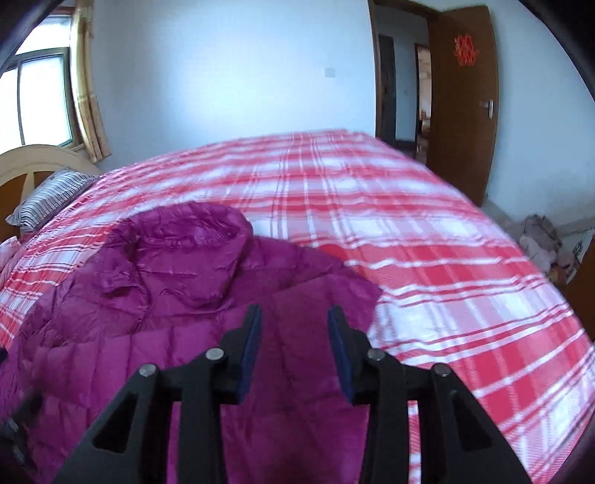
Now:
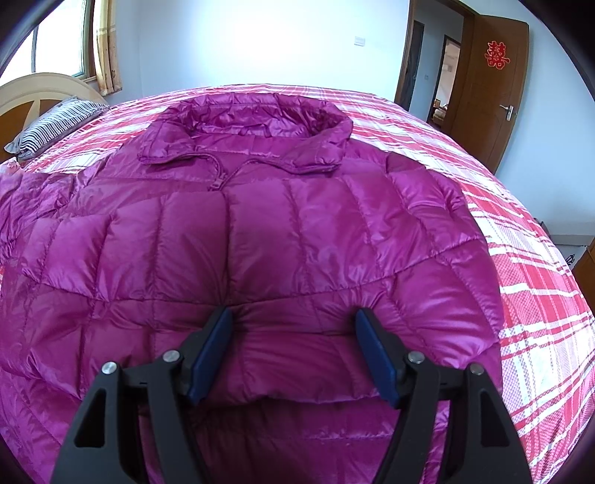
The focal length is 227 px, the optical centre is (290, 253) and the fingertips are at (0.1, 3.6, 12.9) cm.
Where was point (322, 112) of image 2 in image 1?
[227, 220]
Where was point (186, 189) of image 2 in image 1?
[119, 324]
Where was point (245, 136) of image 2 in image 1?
[174, 249]
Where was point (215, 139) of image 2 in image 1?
[151, 256]
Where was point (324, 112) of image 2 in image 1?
[228, 220]
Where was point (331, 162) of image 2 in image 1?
[214, 295]
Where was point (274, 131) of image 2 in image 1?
[199, 240]
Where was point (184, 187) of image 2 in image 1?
[121, 320]
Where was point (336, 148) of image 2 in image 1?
[222, 276]
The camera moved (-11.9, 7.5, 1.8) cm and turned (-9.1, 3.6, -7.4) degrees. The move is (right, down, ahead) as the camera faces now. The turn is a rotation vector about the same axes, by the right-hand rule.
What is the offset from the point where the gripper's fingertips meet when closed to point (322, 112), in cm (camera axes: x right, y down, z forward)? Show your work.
In image 1: (227, 220)
Lens distortion: too large to triangulate
Estimated depth: about 22.5 cm
Right of the camera: about 3.8 cm
Down from the camera: about -16.4 cm
Offset = (right, down, depth) - fingertips = (3.8, -16.4, 22.5) - (0.1, 3.6, 12.9) = (3.7, -20.0, 9.6) cm
Between the fingers? no
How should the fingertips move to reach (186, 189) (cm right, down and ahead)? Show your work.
In image 1: (119, 324)
Lens distortion: too large to triangulate
Estimated depth: about 17.2 cm
Right of the camera: about -8.8 cm
Down from the camera: about -5.4 cm
Offset = (right, down, depth) - fingertips = (-8.8, -5.4, 17.2) - (0.1, 3.6, 12.9) = (-8.9, -9.0, 4.3) cm
Between the fingers? no
